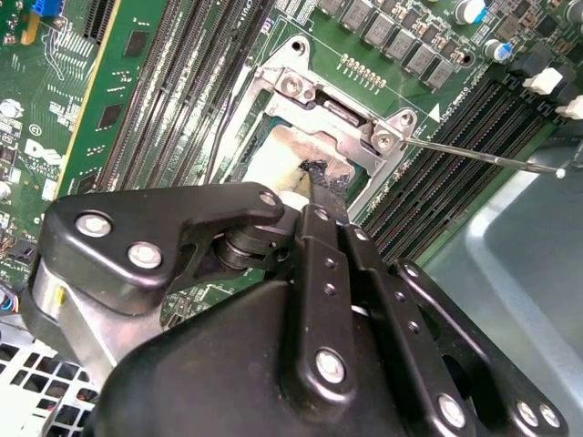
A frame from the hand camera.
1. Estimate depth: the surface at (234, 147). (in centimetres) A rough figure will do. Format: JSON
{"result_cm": 16}
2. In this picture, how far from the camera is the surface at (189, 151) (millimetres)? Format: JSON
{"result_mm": 162}
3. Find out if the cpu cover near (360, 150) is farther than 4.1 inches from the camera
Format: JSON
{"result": true}
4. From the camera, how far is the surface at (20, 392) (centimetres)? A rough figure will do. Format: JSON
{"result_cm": 22}
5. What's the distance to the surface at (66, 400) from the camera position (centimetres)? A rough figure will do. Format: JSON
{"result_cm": 23}
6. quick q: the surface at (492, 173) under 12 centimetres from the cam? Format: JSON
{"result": false}
